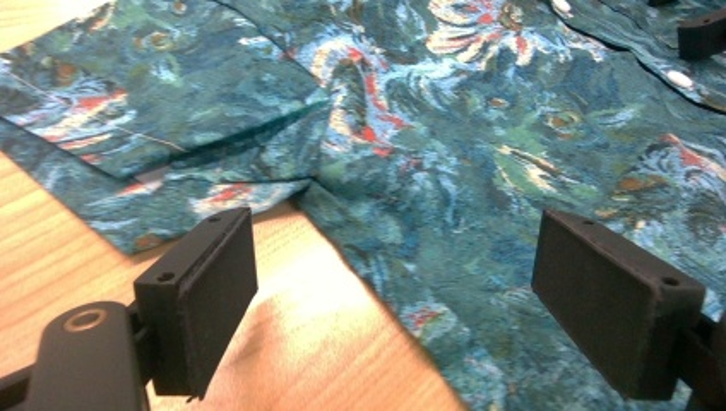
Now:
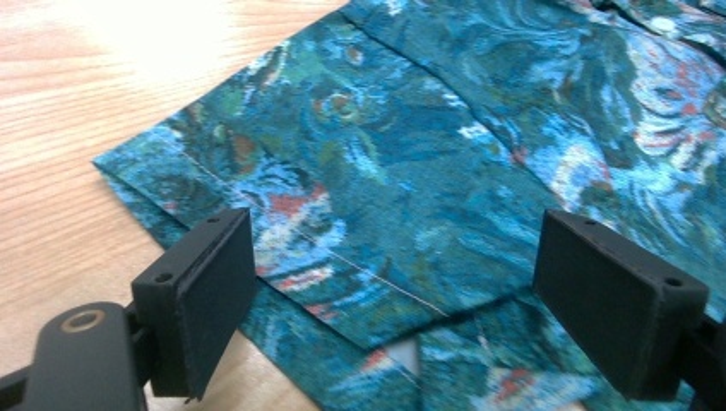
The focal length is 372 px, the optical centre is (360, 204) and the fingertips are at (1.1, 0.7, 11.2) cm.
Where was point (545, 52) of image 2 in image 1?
out of view
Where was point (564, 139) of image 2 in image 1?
[329, 37]
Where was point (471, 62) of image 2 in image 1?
out of view
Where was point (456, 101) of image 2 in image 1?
[243, 22]
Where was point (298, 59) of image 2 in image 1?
[125, 10]
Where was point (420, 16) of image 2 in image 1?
out of view
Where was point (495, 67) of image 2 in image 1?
out of view
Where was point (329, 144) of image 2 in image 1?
[140, 65]
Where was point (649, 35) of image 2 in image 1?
out of view
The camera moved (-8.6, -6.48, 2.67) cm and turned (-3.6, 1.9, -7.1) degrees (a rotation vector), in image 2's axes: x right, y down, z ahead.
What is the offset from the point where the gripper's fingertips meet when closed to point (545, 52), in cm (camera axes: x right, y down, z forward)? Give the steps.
In image 1: out of view, so can't triangulate
Estimated depth ≈ 16.4 cm
Right of the camera = (x - centre x) * depth / focal length = (545 - 360) * 16.4 / 372 = 8.2 cm
Down from the camera = (y - centre y) * depth / focal length = (52 - 204) * 16.4 / 372 = -6.7 cm
Offset = (right, down, depth) - fingertips = (8.2, -6.7, 16.4) - (1.1, 0.7, 11.2) = (7.1, -7.4, 5.2) cm
Between the fingers? no
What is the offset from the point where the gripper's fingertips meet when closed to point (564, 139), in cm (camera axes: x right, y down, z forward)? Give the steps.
In image 1: (329, 37)
Lens distortion: small
With the camera's turn undone = (329, 37) rotated by (3.6, -1.9, 7.1) degrees = (338, 4)
Disparity in x = 338 - 564 = -226 px
Pixels from centre = 338 - 360 = -22 px
Depth = (focal length * move right - pixels from centre * move ahead) / disparity = (372 * (-8.6) - (-22) * 2.67) / (-226) = (-3199.2 - (-58.74)) / (-226) = -3140.46 / (-226) = 13.9 cm
Right of the camera = (x - centre x) * depth / focal length = (564 - 360) * 13.9 / 372 = 7.6 cm
Down from the camera = (y - centre y) * depth / focal length = (139 - 204) * 13.9 / 372 = -2.4 cm
Offset = (right, down, depth) - fingertips = (7.6, -2.4, 13.9) - (1.1, 0.7, 11.2) = (6.5, -3.1, 2.7) cm
Between the fingers? no
